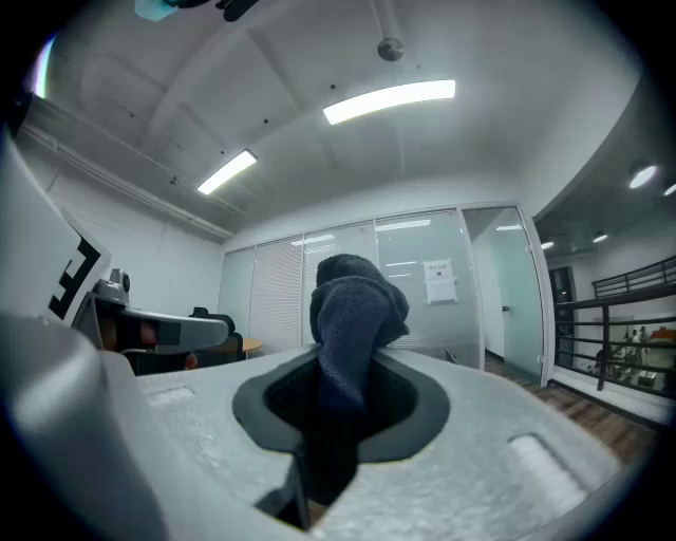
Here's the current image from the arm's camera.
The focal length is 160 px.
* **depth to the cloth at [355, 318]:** 0.09 meters
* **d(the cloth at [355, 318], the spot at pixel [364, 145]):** 3.14 meters
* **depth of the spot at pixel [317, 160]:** 2.66 meters
